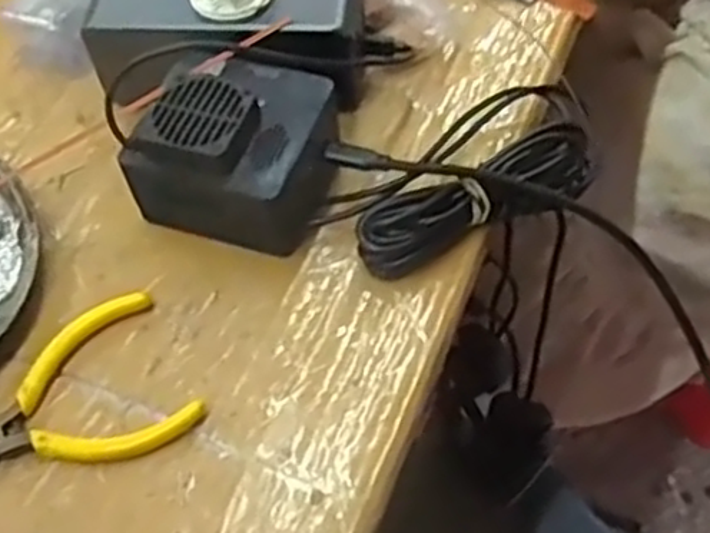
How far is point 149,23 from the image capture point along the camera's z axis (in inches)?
16.40

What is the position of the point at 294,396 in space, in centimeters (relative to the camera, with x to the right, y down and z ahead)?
(-2.5, 5.3, 36.5)

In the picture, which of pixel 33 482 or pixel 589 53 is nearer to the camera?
pixel 33 482

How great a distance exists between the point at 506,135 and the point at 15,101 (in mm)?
254

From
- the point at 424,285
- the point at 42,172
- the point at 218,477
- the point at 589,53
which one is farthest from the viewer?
the point at 589,53

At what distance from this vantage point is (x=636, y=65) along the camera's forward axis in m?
0.735

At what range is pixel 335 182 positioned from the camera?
0.413m

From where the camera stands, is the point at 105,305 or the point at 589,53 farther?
the point at 589,53

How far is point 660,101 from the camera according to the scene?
2.248 feet

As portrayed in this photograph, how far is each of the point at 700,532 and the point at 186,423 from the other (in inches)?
35.55

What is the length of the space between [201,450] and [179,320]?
0.206 feet

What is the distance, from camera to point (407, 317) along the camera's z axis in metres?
0.385

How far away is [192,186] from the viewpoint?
15.08 inches

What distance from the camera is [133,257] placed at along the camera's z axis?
40.7 cm

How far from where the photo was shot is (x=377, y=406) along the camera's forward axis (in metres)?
0.360

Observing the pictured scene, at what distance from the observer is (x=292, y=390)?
36.7 centimetres

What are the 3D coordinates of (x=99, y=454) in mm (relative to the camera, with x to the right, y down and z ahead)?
(-101, 74, 353)

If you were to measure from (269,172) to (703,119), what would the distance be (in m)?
0.422

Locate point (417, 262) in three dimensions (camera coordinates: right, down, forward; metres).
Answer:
(0.028, -0.002, 0.399)

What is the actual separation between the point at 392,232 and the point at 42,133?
0.633 feet

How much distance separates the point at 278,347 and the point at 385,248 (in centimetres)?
6.3

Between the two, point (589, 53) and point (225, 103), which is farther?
point (589, 53)

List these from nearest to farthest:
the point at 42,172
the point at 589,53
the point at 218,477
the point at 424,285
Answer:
the point at 218,477 → the point at 424,285 → the point at 42,172 → the point at 589,53
